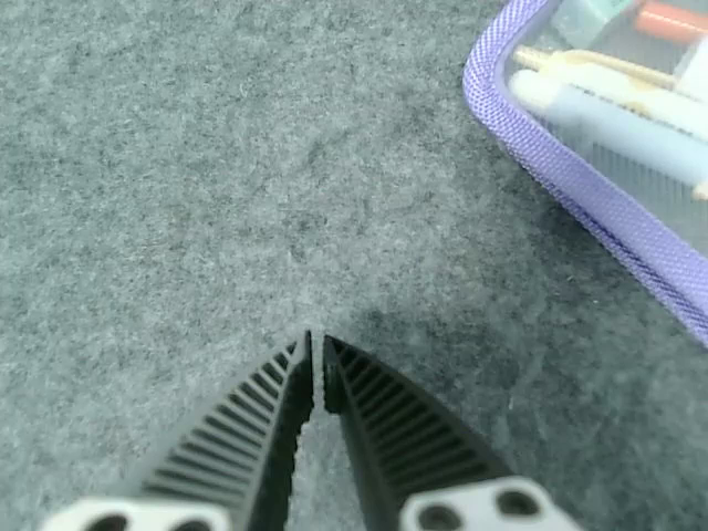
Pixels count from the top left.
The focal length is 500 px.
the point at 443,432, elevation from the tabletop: 5cm
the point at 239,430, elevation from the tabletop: 6cm
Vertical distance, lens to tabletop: 15cm
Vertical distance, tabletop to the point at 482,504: 7cm
